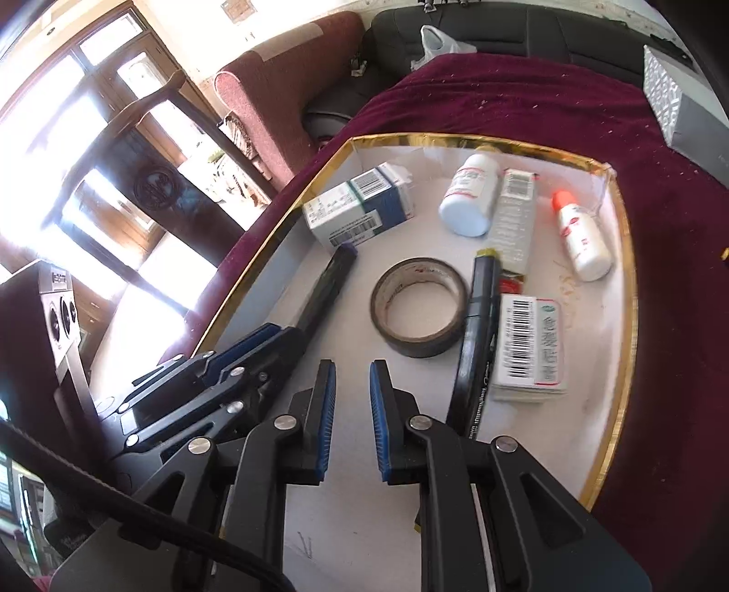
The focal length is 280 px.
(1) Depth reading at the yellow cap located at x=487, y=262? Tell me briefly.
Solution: Looks like 0.128 m.
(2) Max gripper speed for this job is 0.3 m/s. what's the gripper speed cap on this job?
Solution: The cap is 0.3 m/s.
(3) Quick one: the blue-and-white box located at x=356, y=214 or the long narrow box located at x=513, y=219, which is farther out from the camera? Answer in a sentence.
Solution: The blue-and-white box is further away.
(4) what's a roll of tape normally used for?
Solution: sticking or sealing things
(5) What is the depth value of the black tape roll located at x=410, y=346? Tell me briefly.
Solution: Looks like 0.146 m.
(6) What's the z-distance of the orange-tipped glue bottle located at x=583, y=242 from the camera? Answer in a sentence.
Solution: The orange-tipped glue bottle located at x=583, y=242 sits about 0.120 m away.
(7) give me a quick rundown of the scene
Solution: A black gripper is reaching over a white, gold-rimmed container holding small boxes, bottles, a roll of tape and dark slim items. It sits on a dark maroon cloth. Behind it are a sofa, a wooden chair and bright glass doors.
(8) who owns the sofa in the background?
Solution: can't tell from the photo
